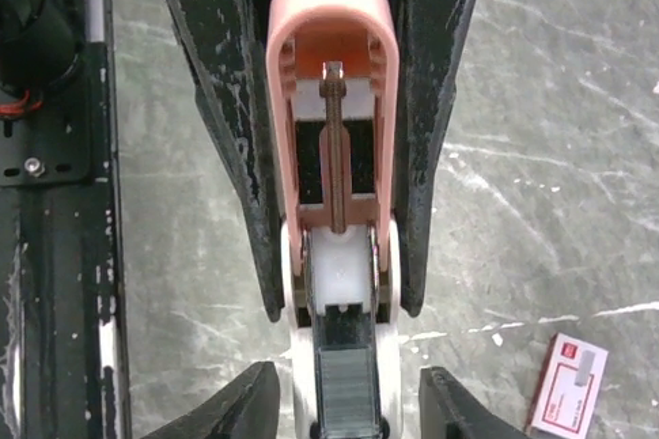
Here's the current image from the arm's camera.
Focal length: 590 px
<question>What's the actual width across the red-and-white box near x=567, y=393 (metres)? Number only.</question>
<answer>0.041</answer>
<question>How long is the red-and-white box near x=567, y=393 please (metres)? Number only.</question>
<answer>0.068</answer>
